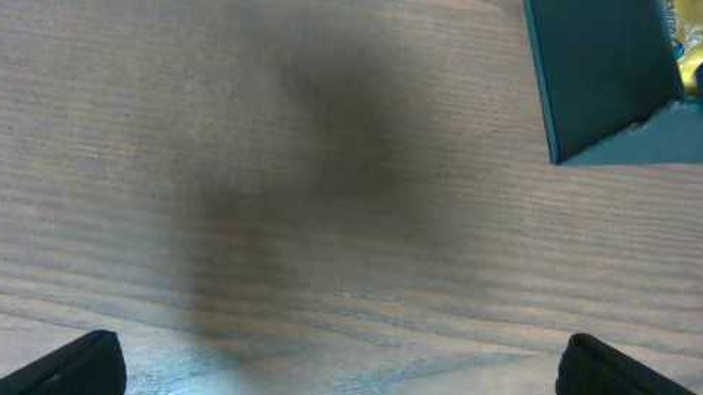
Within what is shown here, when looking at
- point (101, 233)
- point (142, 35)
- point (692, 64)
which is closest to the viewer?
point (692, 64)

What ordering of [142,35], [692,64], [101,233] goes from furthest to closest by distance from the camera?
[142,35], [101,233], [692,64]

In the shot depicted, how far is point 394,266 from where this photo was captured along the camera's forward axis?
0.735 ft

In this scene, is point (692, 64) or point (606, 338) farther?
point (606, 338)

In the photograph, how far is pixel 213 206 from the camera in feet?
0.712

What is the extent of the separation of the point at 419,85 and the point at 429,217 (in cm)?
7.0

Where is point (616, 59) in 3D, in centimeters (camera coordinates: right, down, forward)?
(11.2, -5.9, 20.1)

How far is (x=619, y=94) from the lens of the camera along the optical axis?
0.200 m

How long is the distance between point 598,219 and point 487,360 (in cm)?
9.4

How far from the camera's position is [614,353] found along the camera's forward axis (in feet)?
0.275

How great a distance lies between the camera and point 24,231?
0.202 metres

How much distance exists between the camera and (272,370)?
0.674ft

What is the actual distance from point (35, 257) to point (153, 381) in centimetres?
7.4

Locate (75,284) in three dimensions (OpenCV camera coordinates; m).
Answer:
(-0.119, 0.038, 0.201)

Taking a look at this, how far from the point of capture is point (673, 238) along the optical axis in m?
0.250

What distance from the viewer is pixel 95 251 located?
20.5cm

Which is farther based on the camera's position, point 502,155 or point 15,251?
point 502,155

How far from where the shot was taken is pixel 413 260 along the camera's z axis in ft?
0.741

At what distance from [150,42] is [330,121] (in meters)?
0.097

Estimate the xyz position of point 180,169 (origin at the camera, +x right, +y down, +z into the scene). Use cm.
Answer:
(-8.0, -1.3, 21.8)

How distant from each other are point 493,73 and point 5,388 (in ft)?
0.806

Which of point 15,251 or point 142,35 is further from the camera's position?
point 142,35
